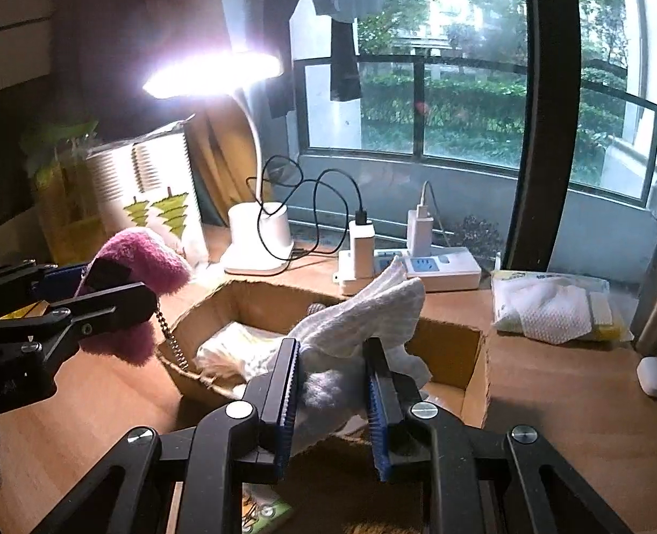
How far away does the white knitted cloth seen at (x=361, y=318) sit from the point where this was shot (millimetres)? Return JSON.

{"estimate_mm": 111}

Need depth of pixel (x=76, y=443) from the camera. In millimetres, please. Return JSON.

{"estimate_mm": 219}

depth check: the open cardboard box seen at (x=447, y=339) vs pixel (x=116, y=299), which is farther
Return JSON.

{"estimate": "open cardboard box seen at (x=447, y=339)"}

